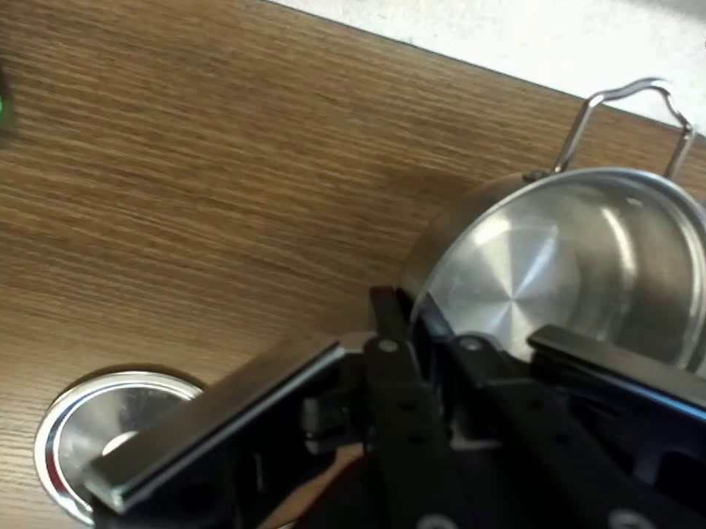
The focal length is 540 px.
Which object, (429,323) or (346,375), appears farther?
(429,323)

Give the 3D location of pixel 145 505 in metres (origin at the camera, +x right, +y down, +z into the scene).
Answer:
(-0.032, 0.037, 0.080)

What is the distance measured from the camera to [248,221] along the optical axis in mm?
221

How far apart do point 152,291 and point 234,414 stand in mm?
144

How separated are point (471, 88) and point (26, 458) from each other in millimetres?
260

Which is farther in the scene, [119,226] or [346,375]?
[119,226]

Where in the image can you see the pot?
[587, 258]

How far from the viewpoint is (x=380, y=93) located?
0.696ft

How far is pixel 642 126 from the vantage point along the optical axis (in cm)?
22.9

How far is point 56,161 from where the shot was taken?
203mm

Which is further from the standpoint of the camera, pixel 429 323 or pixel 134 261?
pixel 134 261

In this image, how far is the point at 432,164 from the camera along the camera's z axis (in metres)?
0.22

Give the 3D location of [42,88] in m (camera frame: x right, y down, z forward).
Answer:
(-0.116, -0.066, 0.194)

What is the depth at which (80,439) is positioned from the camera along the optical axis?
9.58 inches

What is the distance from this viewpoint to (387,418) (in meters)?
0.09

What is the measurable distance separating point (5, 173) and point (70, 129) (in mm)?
32

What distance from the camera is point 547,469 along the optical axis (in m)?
0.08

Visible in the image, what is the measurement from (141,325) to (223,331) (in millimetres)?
36
